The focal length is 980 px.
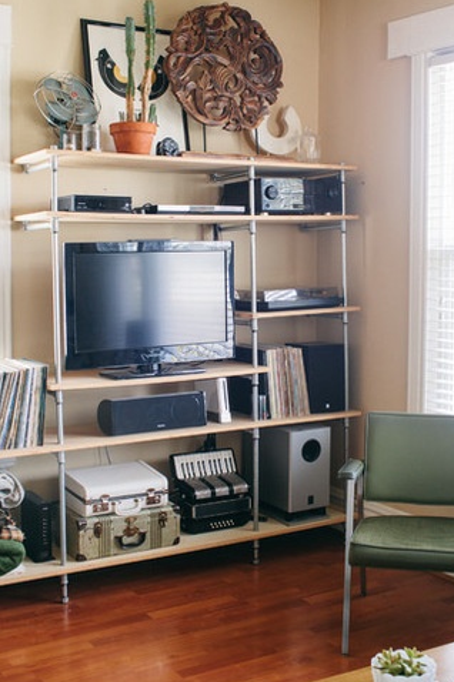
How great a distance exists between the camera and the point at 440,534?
10.9ft

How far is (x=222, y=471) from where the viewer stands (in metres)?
4.32

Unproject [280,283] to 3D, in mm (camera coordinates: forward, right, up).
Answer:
(4673, 254, 274)

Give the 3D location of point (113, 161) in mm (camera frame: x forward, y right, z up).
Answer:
(3879, -447, 705)

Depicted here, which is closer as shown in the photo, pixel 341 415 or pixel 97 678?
pixel 97 678

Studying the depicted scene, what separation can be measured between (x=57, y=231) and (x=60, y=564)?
1.27 metres

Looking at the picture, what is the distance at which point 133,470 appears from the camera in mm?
4051

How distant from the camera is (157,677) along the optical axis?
123 inches

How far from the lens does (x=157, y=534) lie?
3.96 meters

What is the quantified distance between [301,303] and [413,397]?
2.04ft

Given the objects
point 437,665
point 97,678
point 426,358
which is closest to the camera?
point 437,665

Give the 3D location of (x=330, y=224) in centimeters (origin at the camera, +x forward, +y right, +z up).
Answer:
(460, 48, 54)

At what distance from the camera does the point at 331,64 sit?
4585 millimetres

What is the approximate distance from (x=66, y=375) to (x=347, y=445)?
133 cm

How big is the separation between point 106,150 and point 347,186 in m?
1.14

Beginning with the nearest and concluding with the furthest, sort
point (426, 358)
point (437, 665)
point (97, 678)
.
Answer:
1. point (437, 665)
2. point (97, 678)
3. point (426, 358)

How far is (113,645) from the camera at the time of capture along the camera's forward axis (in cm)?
337

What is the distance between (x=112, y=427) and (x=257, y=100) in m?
1.58

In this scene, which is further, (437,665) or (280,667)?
(280,667)

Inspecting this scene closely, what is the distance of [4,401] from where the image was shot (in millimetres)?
3604

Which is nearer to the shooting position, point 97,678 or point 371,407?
point 97,678

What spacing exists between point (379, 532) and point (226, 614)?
70 centimetres

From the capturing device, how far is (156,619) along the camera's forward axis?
11.8 feet
